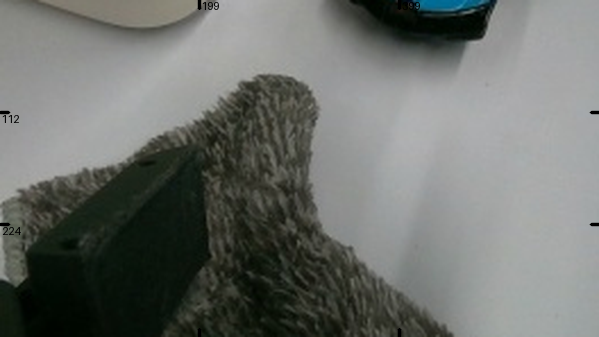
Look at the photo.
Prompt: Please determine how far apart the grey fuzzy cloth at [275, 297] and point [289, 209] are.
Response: 19 millimetres

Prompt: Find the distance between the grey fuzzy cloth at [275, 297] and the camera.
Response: 104 millimetres

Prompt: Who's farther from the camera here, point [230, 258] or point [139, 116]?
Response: point [139, 116]

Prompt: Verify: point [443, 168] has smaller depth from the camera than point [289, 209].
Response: no

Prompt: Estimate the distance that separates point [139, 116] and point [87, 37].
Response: 47 millimetres

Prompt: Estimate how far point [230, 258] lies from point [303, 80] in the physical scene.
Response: 113 millimetres

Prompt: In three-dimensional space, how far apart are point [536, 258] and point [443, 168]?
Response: 49 millimetres

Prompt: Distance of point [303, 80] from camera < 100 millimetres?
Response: no

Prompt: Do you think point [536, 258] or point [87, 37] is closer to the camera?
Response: point [536, 258]

